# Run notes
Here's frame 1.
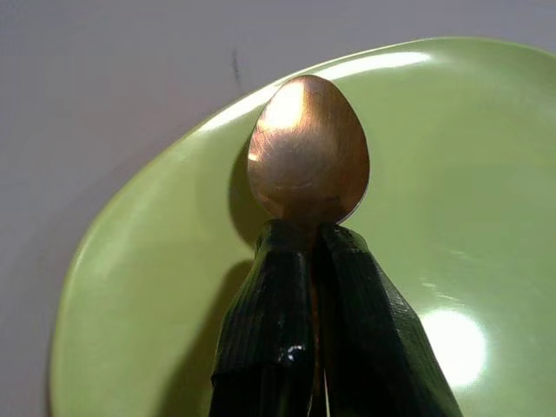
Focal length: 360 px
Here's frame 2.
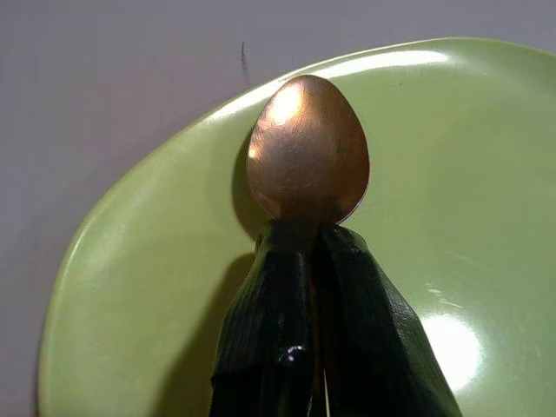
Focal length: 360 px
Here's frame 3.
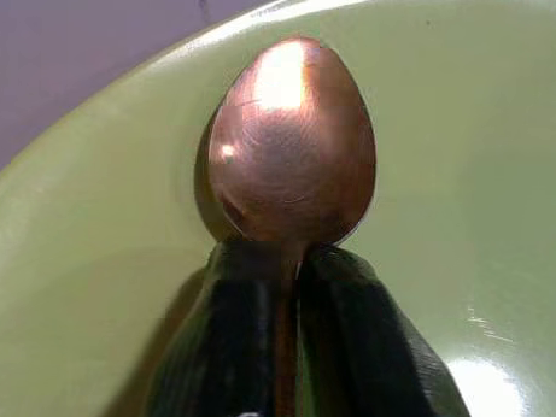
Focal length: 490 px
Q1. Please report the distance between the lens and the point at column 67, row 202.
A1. 105 mm

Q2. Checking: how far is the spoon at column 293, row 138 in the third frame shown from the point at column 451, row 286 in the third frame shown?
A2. 51 mm

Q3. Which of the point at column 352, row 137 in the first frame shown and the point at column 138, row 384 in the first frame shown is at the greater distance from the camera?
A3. the point at column 352, row 137 in the first frame shown

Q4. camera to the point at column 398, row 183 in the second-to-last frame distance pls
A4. 129 mm

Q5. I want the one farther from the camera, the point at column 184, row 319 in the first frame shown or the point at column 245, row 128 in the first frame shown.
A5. the point at column 245, row 128 in the first frame shown

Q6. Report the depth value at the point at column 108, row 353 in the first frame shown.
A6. 101 mm

